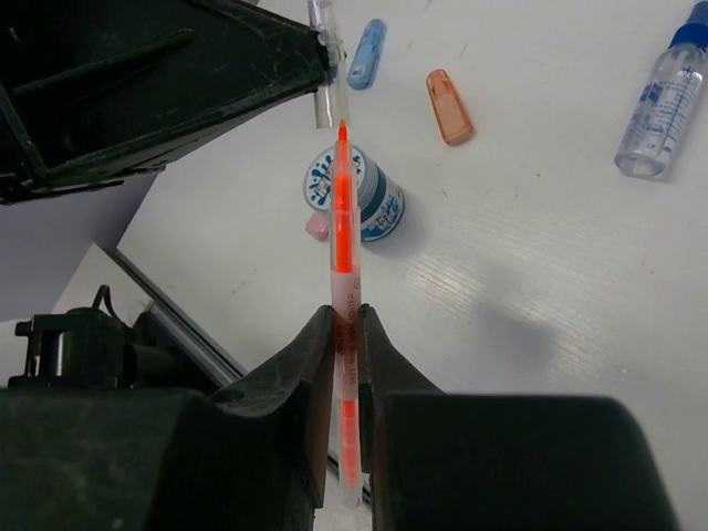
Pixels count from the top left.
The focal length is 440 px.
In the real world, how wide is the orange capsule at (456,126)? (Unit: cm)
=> approximately 2.4 centimetres
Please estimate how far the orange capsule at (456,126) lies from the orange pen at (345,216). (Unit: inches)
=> approximately 10.8 inches
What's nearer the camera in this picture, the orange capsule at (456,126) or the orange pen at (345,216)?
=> the orange pen
